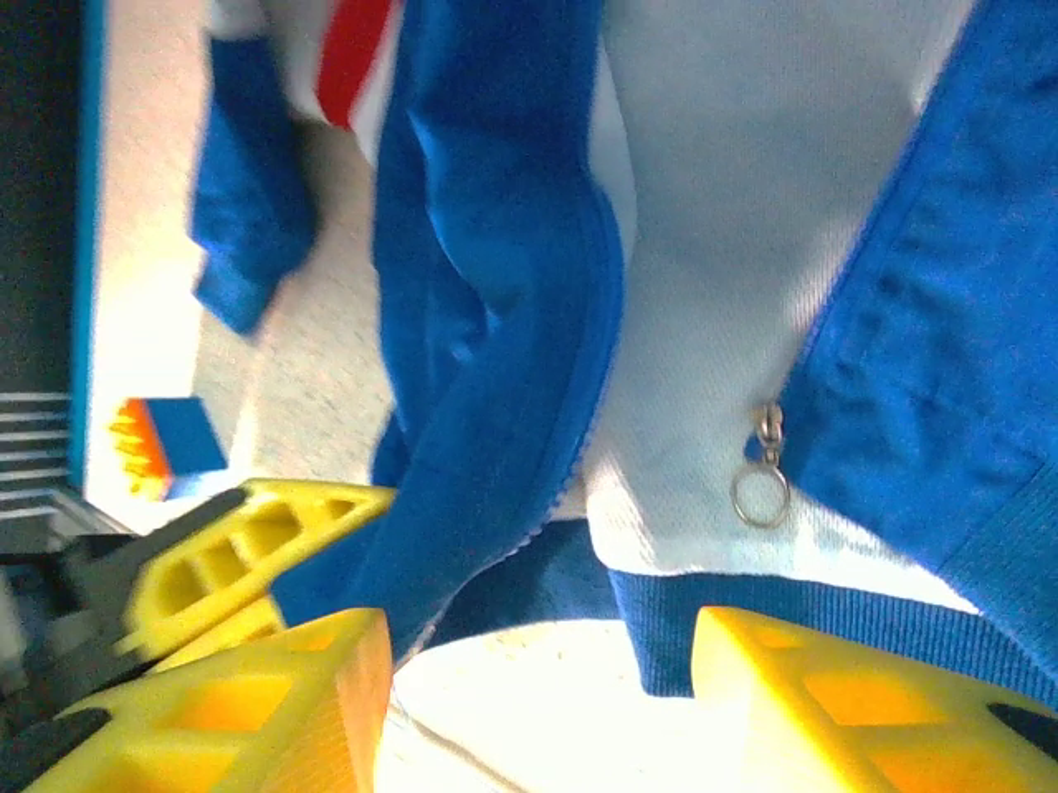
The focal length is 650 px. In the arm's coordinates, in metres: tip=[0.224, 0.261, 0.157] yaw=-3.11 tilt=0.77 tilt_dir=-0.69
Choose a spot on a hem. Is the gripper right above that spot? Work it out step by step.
Hem: at (662, 625)
Where the gripper would land: (800, 515)
Gap right in the picture ≈ -0.040 m
Gap up in the picture ≈ -0.038 m
Picture right, in the arm's axes = (cos(yaw), sin(yaw)) = (cos(-3.11), sin(-3.11)) = (-1.000, -0.032)
Picture up, in the arm's axes = (-sin(yaw), cos(yaw)) = (0.032, -1.000)
Move = gap right * picture right + gap up * picture up = -0.040 * (-1.000, -0.032) + (-0.038) * (0.032, -1.000) = (0.039, 0.039) m
Goal = tip + move = (0.224, 0.261) + (0.039, 0.039) = (0.263, 0.300) m
Distance to move = sqrt(0.039^2 + 0.039^2) = 0.055 m
Lined up (within 0.02 m)? 0.055 >= 0.02, so no
